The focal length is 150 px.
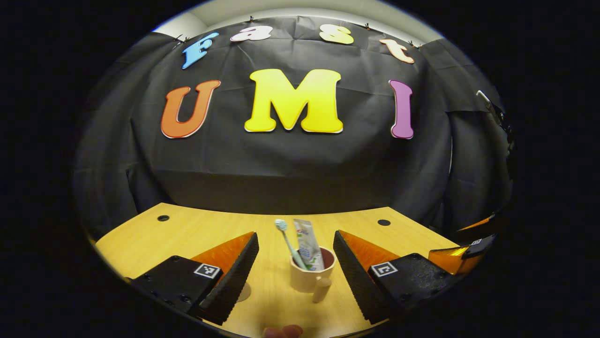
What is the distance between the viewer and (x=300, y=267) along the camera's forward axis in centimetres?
18.9

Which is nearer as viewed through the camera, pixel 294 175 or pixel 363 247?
pixel 363 247

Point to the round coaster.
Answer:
(243, 293)

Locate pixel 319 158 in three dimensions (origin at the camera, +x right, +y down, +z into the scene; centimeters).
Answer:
(7.0, -5.9, 50.4)

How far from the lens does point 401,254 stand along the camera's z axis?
0.26 m

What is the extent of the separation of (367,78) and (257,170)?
0.63m

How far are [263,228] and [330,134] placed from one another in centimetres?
41.2

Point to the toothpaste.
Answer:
[307,244]

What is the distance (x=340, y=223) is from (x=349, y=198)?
132 mm

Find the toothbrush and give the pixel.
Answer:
(288,241)

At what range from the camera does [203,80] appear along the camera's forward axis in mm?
417

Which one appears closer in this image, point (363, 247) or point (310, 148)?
point (363, 247)

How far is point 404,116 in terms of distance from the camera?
0.47 metres

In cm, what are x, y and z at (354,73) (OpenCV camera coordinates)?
(23.6, -48.4, 47.5)

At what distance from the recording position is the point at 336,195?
532mm

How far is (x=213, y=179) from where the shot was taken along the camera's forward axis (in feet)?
1.51

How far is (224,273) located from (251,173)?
1.427ft

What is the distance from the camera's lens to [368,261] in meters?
0.08

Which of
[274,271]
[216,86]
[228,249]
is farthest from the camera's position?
[216,86]

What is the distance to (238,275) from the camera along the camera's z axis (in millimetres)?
75

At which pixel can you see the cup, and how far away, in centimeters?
(311, 277), 17.2 centimeters
